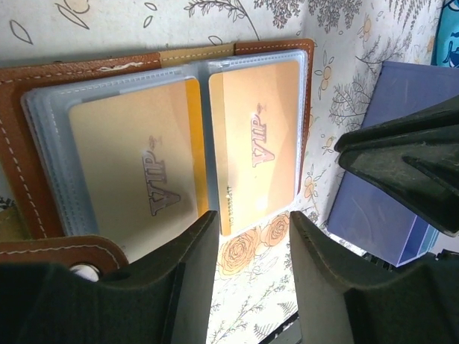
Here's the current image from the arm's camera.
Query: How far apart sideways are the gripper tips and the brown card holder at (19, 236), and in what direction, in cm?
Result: left 7.3 cm
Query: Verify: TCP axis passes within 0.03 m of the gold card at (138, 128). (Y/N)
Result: N
